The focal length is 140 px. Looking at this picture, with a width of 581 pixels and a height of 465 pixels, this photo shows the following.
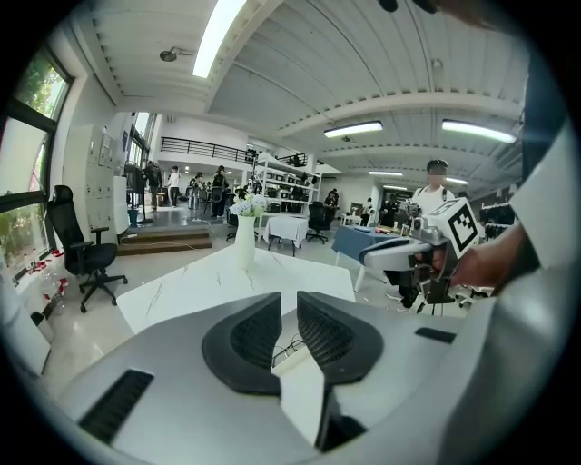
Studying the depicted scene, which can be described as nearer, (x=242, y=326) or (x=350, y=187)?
(x=242, y=326)

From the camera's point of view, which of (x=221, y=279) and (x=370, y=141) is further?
(x=370, y=141)

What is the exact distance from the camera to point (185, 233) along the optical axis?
7.967 feet

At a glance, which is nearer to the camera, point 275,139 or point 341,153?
point 275,139

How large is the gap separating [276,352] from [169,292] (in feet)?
1.277

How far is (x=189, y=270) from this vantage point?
49.4 cm

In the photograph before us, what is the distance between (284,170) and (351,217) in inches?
101.98

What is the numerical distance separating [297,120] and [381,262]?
11.805 ft

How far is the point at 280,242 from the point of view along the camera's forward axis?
3221mm

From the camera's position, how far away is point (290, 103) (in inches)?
82.46

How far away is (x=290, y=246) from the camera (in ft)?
10.176

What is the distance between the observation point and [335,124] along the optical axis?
257.0 cm

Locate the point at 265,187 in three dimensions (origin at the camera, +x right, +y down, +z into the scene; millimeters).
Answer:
(-522, -950, 3085)

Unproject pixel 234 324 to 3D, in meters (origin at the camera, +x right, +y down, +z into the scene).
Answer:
(-0.029, 0.052, 0.062)

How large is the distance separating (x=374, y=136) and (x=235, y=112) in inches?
132.19

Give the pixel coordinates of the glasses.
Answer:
(289, 350)

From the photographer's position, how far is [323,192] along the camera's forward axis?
5.141 metres

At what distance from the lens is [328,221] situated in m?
4.201
